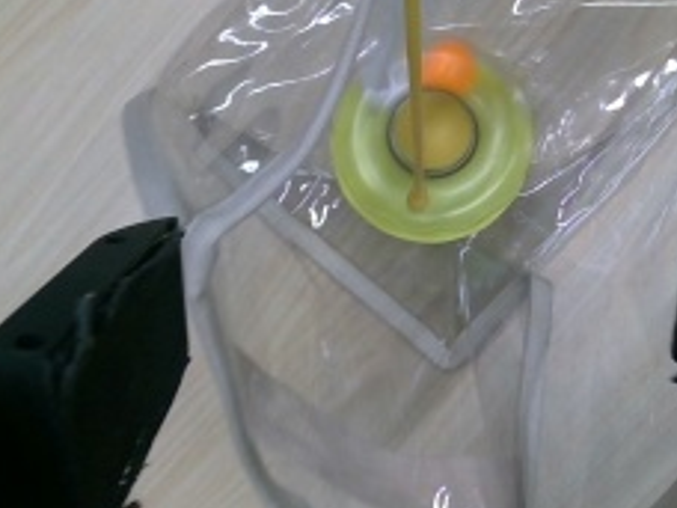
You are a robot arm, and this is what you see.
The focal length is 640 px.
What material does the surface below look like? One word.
Wood
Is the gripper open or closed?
The gripper is open.
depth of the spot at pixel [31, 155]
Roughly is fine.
Its depth is about 33 centimeters.
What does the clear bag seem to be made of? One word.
Plastic
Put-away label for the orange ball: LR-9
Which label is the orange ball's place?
The orange ball goes to LR-9.
